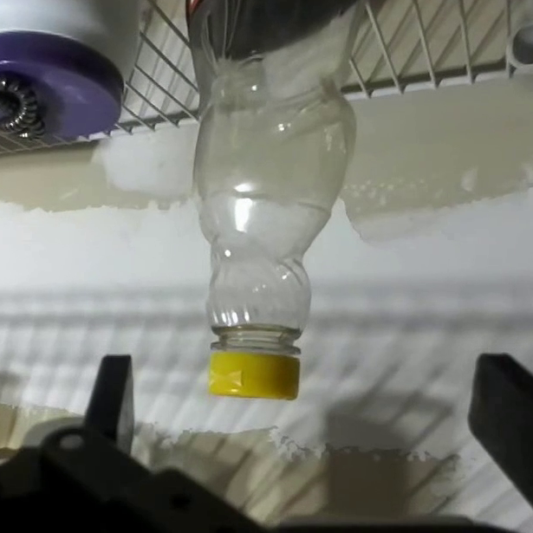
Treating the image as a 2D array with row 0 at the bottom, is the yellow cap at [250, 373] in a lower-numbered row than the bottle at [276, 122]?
yes

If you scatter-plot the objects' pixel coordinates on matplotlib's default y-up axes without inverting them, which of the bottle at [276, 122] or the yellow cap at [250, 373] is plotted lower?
the bottle

